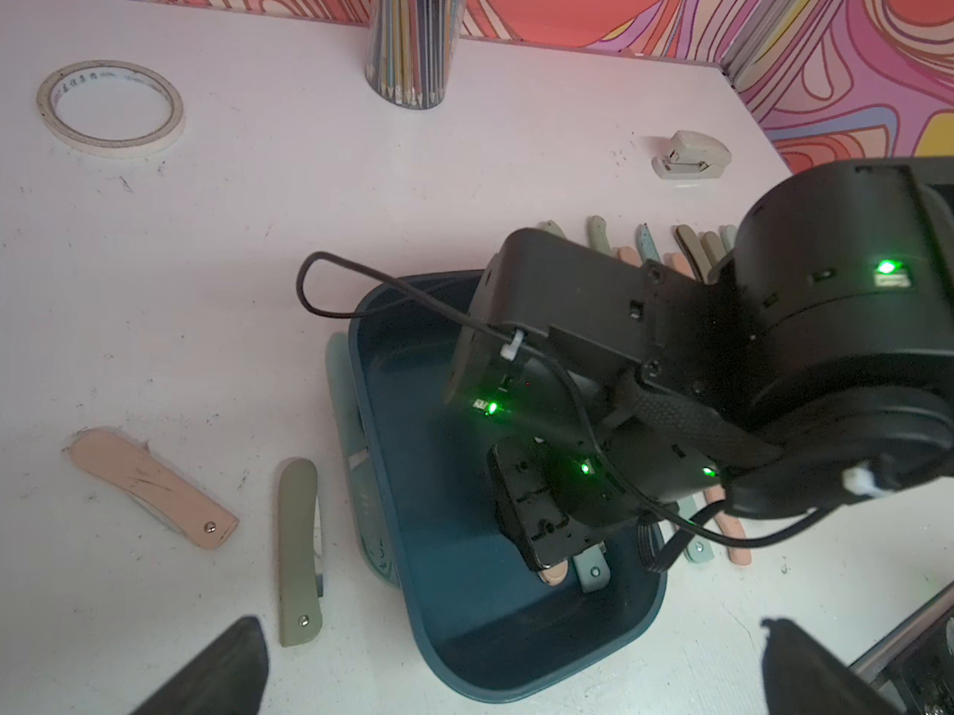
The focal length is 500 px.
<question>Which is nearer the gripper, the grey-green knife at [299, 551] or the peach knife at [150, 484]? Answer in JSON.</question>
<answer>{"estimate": "grey-green knife"}</answer>
